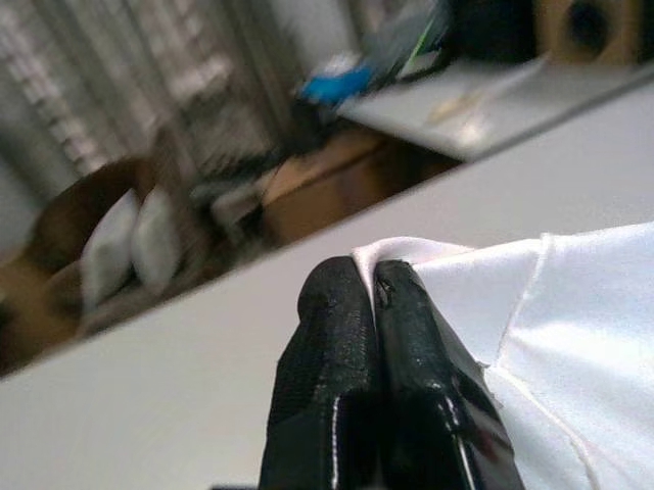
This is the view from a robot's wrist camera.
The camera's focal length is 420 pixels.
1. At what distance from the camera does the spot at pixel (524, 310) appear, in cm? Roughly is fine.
I'd say 10 centimetres.
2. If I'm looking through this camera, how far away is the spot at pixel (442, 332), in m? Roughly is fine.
It's roughly 0.07 metres from the lens.
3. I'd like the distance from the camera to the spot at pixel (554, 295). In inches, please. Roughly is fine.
Close to 4 inches.
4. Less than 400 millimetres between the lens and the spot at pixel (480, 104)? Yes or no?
No.
